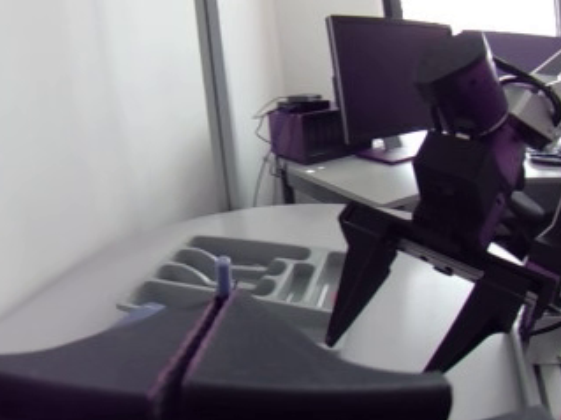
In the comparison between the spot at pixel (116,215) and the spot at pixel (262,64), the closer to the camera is the spot at pixel (116,215).
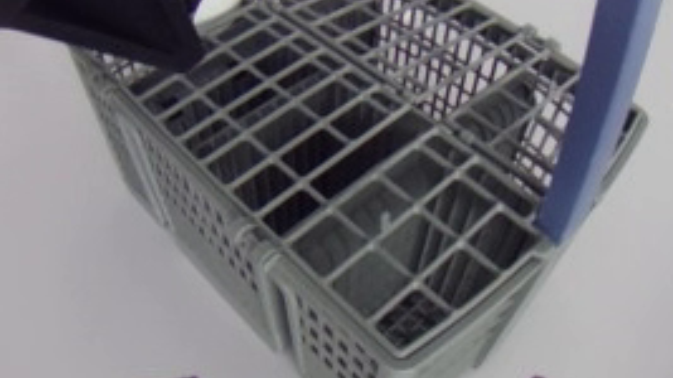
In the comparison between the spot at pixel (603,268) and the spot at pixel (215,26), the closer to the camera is the spot at pixel (215,26).
